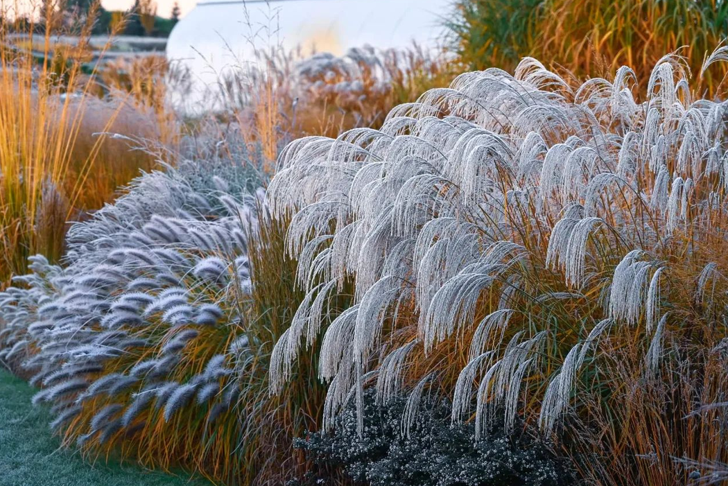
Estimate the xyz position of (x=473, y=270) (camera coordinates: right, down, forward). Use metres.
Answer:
(0.37, 0.09, 2.67)

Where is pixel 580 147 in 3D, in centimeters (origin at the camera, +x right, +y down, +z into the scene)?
(74, -33, 274)

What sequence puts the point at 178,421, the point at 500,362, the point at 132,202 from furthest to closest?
the point at 132,202, the point at 178,421, the point at 500,362

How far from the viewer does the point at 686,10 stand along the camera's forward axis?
690 cm

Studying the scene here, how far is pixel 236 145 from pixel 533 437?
180 inches

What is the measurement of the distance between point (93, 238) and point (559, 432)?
3.76 m

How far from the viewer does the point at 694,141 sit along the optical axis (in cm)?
301

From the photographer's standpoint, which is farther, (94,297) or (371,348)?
(94,297)

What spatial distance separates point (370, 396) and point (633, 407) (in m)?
1.10

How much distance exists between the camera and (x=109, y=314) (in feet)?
13.0

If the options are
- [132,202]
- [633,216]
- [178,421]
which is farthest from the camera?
[132,202]

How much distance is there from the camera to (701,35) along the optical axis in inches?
280

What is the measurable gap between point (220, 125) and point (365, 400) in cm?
560

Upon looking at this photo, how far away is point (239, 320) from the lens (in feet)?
12.1

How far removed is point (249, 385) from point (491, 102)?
1.60 meters

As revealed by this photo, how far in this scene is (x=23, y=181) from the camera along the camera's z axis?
6.05 meters

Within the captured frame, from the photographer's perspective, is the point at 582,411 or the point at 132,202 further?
the point at 132,202

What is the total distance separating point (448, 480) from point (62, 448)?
2.23 meters

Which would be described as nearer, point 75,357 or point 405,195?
point 405,195

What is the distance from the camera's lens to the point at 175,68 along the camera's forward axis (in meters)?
11.2

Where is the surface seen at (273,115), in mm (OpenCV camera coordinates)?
(-682, -961, 5984)

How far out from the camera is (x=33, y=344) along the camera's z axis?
196 inches

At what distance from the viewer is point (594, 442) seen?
2.46 meters
